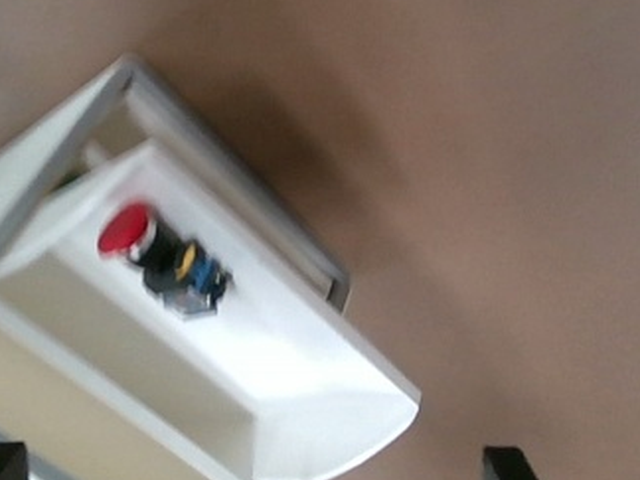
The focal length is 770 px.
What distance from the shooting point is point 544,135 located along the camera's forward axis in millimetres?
508

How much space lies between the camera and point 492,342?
706 millimetres

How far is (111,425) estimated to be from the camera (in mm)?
514

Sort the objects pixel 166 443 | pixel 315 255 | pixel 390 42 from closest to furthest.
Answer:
1. pixel 390 42
2. pixel 166 443
3. pixel 315 255

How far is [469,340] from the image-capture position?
71.6cm

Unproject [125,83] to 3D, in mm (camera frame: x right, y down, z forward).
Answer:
(-148, -119, 572)

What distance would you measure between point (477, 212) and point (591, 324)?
0.487ft

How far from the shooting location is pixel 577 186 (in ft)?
1.75

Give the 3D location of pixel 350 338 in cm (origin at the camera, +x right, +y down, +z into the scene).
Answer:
(1.9, 6.1, 48.5)

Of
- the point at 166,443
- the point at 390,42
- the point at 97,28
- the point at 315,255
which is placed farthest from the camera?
the point at 315,255

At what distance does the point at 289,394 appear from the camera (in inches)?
22.88

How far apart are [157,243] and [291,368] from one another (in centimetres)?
15.2

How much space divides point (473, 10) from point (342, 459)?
0.30 metres

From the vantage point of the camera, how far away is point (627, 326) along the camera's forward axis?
2.056ft

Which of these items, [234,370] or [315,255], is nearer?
[234,370]

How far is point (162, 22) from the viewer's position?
54.5 cm

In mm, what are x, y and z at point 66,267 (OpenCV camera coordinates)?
(-177, 19, 530)

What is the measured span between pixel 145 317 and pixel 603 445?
485 millimetres

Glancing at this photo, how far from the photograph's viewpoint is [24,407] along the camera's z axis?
46.9cm

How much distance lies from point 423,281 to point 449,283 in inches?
0.90

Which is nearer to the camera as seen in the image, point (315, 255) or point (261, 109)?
point (261, 109)

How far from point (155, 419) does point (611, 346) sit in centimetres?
38.1

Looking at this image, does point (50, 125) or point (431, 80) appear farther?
point (50, 125)
